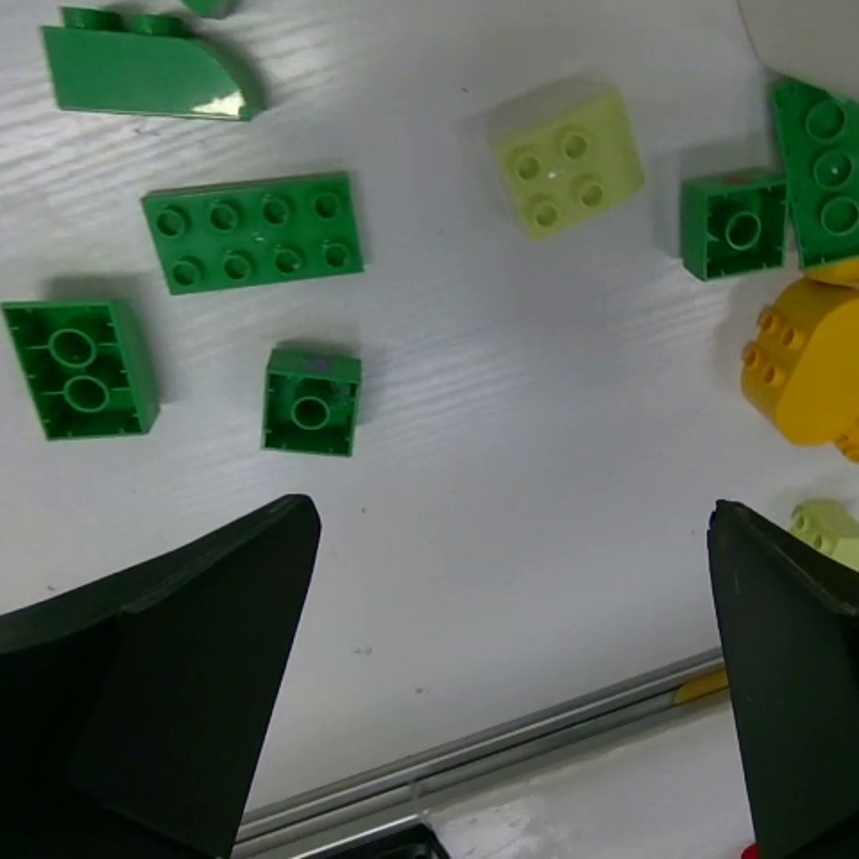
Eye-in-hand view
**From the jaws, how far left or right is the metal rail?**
Left 8 centimeters

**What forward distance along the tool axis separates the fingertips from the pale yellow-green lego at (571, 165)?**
About 13 centimeters

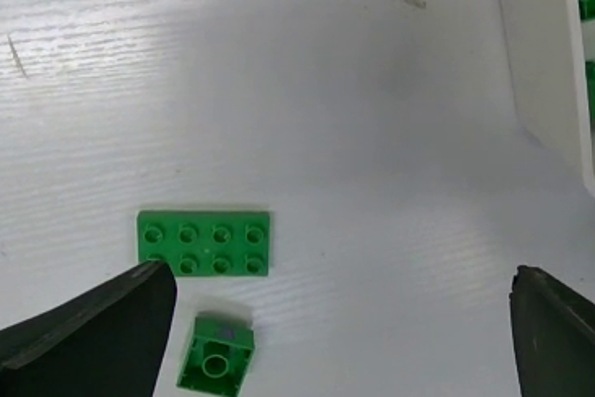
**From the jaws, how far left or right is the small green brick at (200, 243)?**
Left 7 centimeters

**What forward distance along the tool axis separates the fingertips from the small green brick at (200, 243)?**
About 10 centimeters

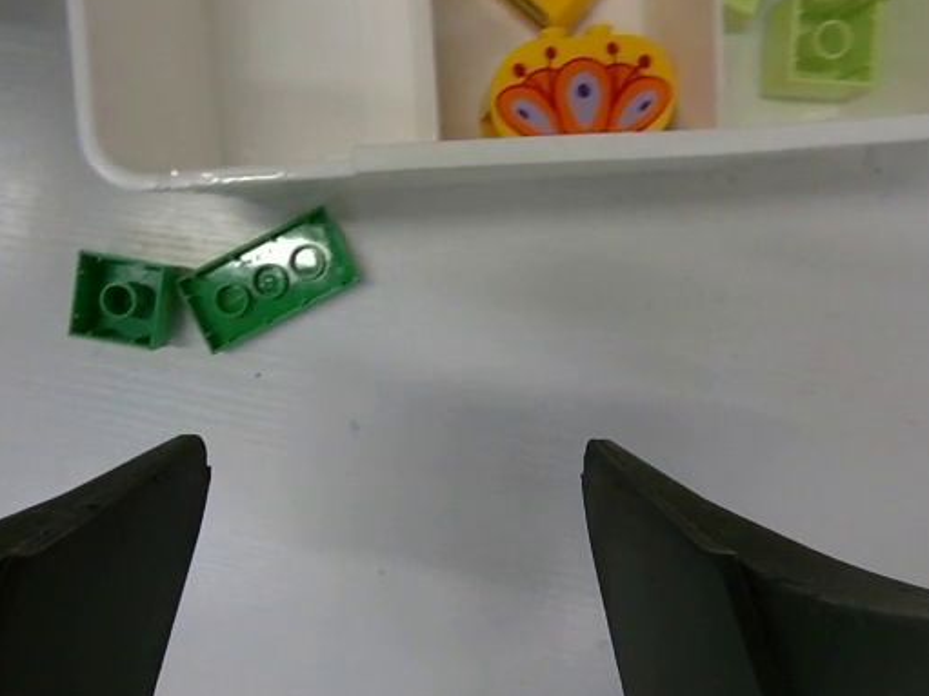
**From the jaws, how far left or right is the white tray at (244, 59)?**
Left 6 centimeters

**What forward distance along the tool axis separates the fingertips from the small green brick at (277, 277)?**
About 12 centimeters

